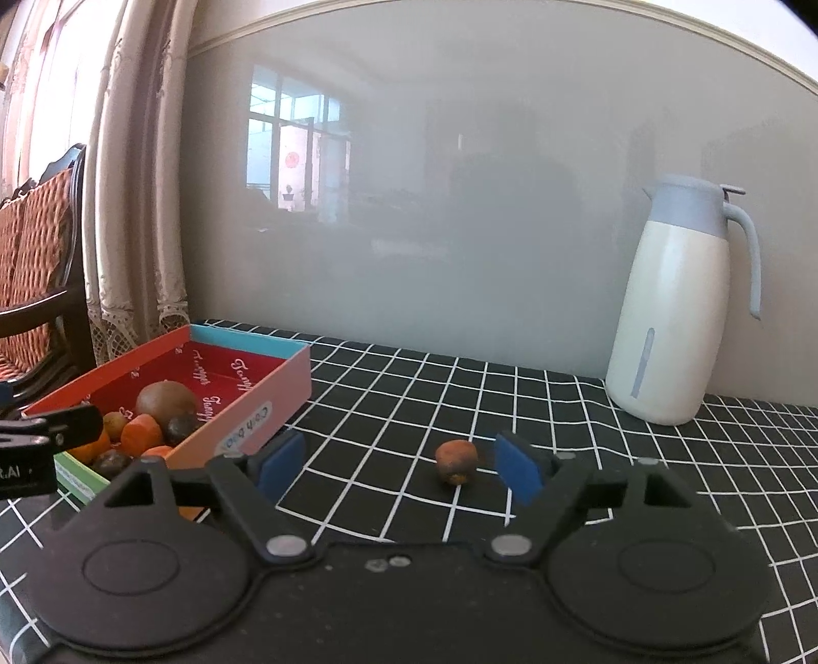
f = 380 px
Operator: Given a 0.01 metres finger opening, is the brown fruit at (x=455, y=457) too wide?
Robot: yes
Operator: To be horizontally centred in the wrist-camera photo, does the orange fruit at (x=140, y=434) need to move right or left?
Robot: right
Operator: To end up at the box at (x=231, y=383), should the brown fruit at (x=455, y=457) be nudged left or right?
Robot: left
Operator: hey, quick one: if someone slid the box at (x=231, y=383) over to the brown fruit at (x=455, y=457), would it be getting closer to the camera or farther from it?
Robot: closer
